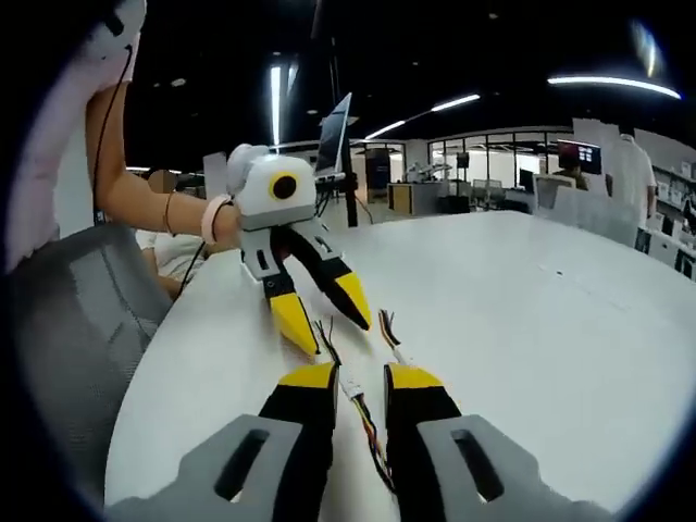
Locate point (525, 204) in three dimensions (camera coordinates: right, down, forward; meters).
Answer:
(3.164, -1.126, 3.326)

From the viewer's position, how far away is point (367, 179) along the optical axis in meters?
5.716

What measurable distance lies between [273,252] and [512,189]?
199.78 inches

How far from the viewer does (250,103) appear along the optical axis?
10.917 ft

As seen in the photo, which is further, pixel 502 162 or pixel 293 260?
pixel 502 162

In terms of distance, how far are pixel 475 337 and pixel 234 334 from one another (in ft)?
0.801

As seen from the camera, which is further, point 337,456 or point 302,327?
point 302,327

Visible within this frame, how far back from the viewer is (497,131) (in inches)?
169.92

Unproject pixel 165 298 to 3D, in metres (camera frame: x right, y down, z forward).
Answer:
(-0.310, 0.054, 0.279)

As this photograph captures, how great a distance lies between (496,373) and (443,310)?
3.95 inches

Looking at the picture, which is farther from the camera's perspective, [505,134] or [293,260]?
[505,134]

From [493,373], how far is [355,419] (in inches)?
4.32

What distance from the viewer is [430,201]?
16.299ft

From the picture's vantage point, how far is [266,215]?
0.198 metres

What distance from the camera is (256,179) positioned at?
6.98 inches

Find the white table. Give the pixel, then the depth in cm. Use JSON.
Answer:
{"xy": [522, 295], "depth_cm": 23.7}

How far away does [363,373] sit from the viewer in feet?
0.539

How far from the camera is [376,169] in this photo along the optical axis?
568.6 centimetres
